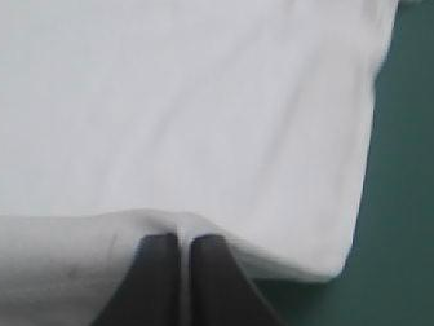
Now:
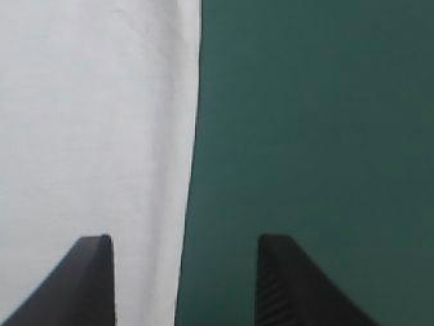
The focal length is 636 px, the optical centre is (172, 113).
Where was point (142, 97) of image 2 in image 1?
[266, 107]
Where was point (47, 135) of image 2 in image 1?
[189, 124]
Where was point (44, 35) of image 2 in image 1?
[195, 51]
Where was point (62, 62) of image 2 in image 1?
[207, 72]
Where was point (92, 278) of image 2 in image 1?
on the gripper
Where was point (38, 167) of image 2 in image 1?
[179, 147]
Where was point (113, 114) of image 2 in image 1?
[242, 115]
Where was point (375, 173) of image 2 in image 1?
out of view
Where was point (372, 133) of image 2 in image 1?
out of view
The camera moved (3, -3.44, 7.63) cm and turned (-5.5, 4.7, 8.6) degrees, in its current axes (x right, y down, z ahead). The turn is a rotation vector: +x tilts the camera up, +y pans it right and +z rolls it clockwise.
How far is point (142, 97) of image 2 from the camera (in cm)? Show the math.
Same point in image 1: (266, 107)
Lens distortion: small
With the camera's turn undone = (266, 107) rotated by (5.5, -4.7, -8.6) degrees = (207, 36)
Shift in x = 207 − 142 = 65 px
Pixels from centre = 207 − 172 = 35 px
Depth = (focal length × move right − pixels from centre × move ahead) / shift = (636 × 3 − 35 × 7.63) / 65 = (1908 − 267.05) / 65 = 1640.95 / 65 = 25.2 cm
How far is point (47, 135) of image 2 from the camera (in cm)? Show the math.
Same point in image 1: (189, 124)
Lens distortion: small
With the camera's turn undone = (189, 124) rotated by (5.5, -4.7, -8.6) degrees = (134, 64)
Shift in x = 134 − 47 = 87 px
Pixels from centre = 134 − 172 = -38 px
Depth = (focal length × move right − pixels from centre × move ahead) / shift = (636 × 3 − (-38) × 7.63) / 87 = (1908 − (-289.94)) / 87 = 2197.94 / 87 = 25.3 cm
